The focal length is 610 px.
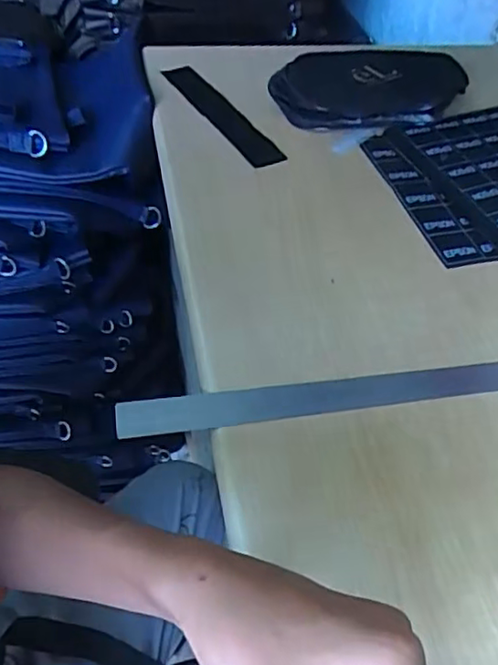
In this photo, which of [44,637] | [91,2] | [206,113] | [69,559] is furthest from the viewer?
[91,2]

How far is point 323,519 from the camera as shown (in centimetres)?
39.3

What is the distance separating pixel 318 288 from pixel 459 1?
2.815 ft

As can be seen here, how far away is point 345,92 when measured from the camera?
0.69 metres

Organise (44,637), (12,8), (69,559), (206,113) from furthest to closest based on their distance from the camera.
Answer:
1. (12,8)
2. (206,113)
3. (44,637)
4. (69,559)

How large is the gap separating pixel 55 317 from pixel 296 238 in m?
0.37

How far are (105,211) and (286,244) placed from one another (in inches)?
11.37

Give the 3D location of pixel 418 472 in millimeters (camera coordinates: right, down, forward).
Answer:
(115, 95, 407)

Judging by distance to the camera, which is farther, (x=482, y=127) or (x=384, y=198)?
(x=482, y=127)

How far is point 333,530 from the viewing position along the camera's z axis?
38.8 centimetres

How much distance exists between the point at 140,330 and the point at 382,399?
515 millimetres

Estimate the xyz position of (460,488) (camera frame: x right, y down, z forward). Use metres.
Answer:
(0.141, 0.104, 0.401)

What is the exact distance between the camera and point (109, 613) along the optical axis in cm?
57.6

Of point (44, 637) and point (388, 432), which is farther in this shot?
point (44, 637)

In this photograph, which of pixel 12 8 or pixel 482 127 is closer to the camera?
pixel 482 127

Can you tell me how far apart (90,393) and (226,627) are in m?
0.69

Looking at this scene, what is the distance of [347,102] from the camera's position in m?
0.67

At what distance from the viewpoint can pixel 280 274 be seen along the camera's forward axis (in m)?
0.52

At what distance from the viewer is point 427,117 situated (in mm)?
677

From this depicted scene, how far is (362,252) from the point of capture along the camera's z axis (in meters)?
0.54

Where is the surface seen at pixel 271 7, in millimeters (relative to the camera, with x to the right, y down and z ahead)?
(37, -526, 1002)

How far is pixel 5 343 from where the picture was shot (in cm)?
80.8

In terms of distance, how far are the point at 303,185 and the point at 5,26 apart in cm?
85.0
